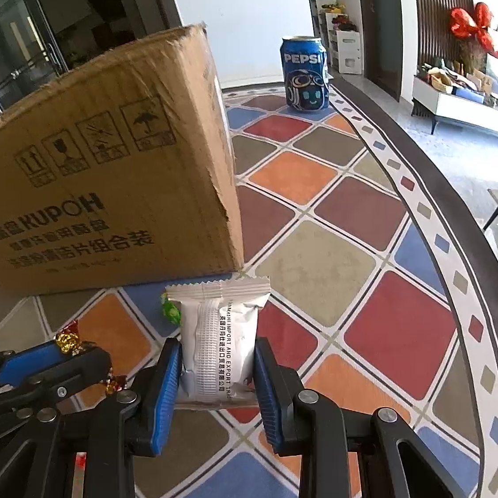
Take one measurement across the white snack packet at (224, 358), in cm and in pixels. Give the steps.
True size ≈ 5.4 cm
Opposite edges: (217, 281), (229, 405)
Size in pixels = √((229 - 217)² + (405 - 281)²) = 125 px
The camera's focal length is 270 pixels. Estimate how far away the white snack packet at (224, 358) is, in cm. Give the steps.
Distance from the camera = focal length · true size / size in pixels = 270 · 5.4 / 125 = 11.7 cm
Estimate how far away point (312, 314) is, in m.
0.16
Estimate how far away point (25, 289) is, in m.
0.21
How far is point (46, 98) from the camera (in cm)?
7.7
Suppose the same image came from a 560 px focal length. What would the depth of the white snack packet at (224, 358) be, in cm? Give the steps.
Distance from the camera = focal length · true size / size in pixels = 560 · 5.4 / 125 = 24.2 cm
